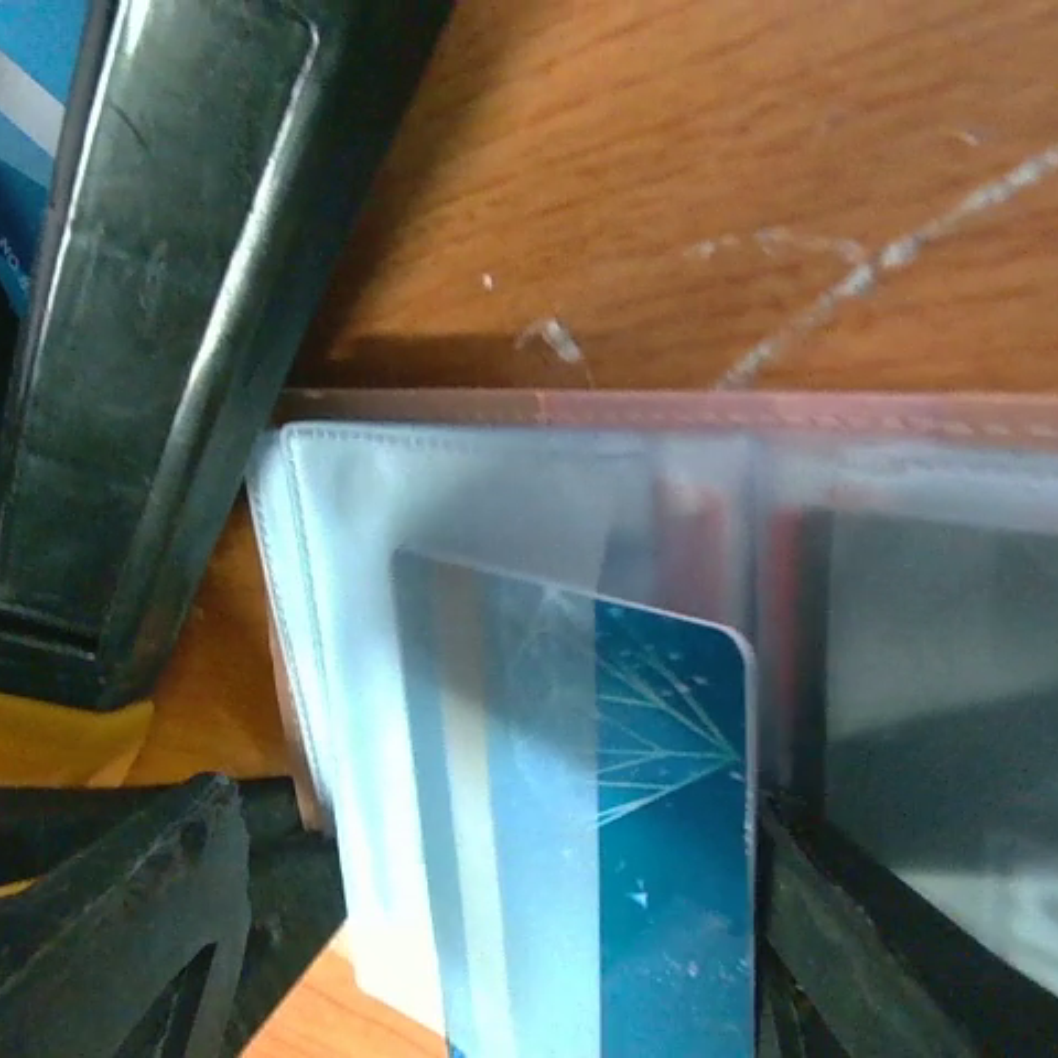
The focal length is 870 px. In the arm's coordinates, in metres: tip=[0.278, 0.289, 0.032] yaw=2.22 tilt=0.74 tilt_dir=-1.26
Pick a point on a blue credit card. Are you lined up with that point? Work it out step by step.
Blue credit card: at (580, 726)
Going straight down, the gripper lands at: (535, 795)
Error right in the image ≈ 0.007 m
Error up in the image ≈ 0.011 m
Image right, in the arm's axes = (cos(yaw), sin(yaw)) = (cos(2.22), sin(2.22)) = (-0.605, 0.797)
Image up, in the arm's axes = (-sin(yaw), cos(yaw)) = (-0.797, -0.605)
Move = error right × image right + error up × image up = 0.007 × (-0.605, 0.797) + 0.011 × (-0.797, -0.605) = (-0.013, -0.001) m
New position = tip + move = (0.278, 0.289) + (-0.013, -0.001) = (0.265, 0.288) m
Length of the move = √((-0.013)² + (-0.001)²) = 0.013 m
Lined up (within 0.02 m)? 0.013 < 0.02, so yes
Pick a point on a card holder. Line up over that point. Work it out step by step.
Card holder: at (953, 574)
Going straight down, the gripper lands at: (535, 795)
Error right in the image ≈ 0.039 m
Error up in the image ≈ 0.033 m
Image right, in the arm's axes = (cos(yaw), sin(yaw)) = (cos(2.22), sin(2.22)) = (-0.605, 0.797)
Image up, in the arm's axes = (-sin(yaw), cos(yaw)) = (-0.797, -0.605)
Move = error right × image right + error up × image up = 0.039 × (-0.605, 0.797) + 0.033 × (-0.797, -0.605) = (-0.050, 0.011) m
New position = tip + move = (0.278, 0.289) + (-0.050, 0.011) = (0.228, 0.300) m
Length of the move = √((-0.050)² + 0.011²) = 0.051 m
Already lined up (within 0.02 m)? 0.051 ≥ 0.02, so no
